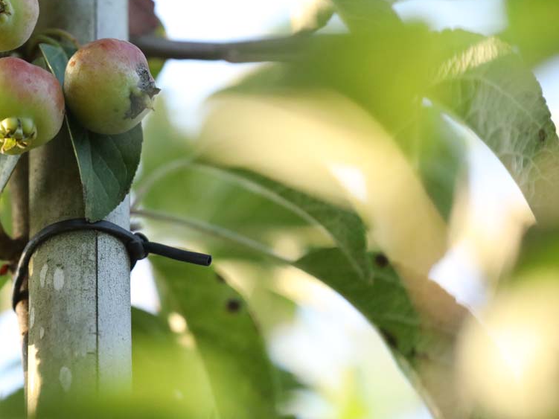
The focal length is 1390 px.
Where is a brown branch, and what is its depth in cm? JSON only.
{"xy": [225, 48], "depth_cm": 59.6}
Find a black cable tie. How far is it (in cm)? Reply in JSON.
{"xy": [106, 227], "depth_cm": 47.2}
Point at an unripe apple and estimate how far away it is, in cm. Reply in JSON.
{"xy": [15, 106], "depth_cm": 45.0}
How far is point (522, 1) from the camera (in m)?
0.256
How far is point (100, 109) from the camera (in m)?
0.467
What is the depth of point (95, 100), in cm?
46.5
